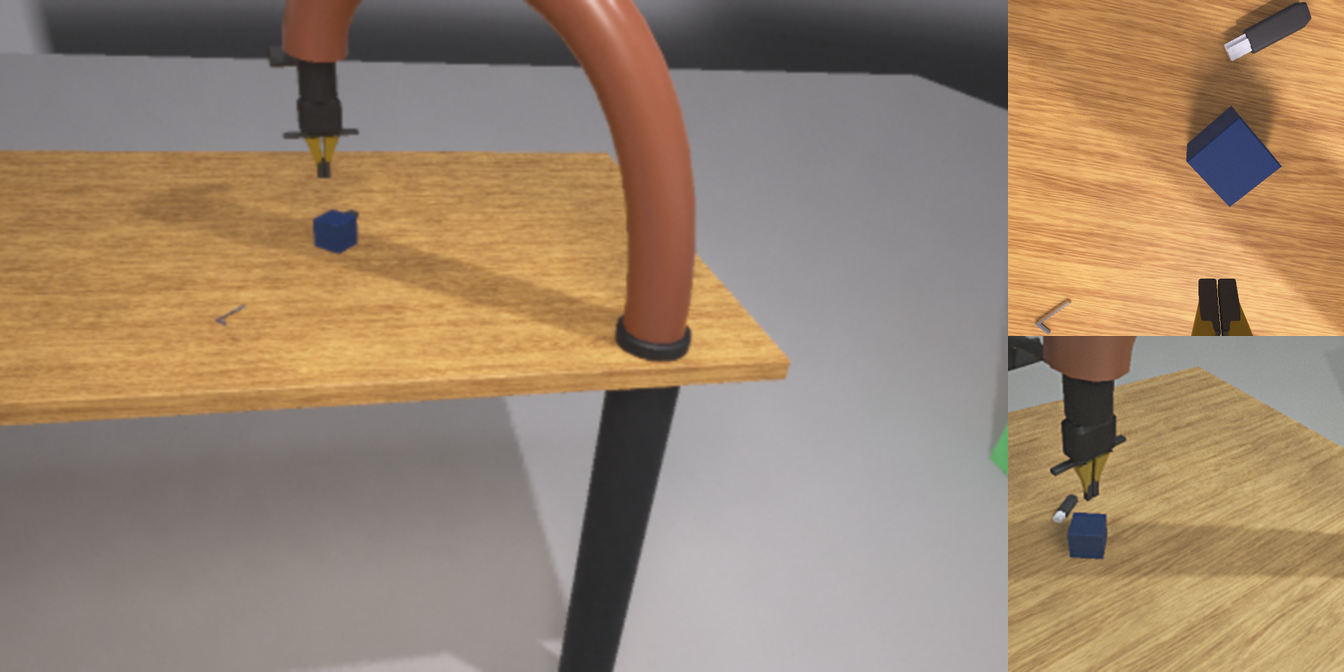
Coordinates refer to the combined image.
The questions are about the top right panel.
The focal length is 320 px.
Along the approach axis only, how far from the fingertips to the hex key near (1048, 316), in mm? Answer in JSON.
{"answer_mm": 101}

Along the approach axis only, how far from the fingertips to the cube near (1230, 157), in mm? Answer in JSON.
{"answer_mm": 74}

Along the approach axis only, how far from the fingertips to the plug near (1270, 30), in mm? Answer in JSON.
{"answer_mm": 110}

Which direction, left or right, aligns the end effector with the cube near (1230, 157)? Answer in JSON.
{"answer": "right"}

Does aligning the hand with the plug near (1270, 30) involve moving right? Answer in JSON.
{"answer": true}

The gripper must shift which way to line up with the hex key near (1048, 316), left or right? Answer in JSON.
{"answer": "left"}

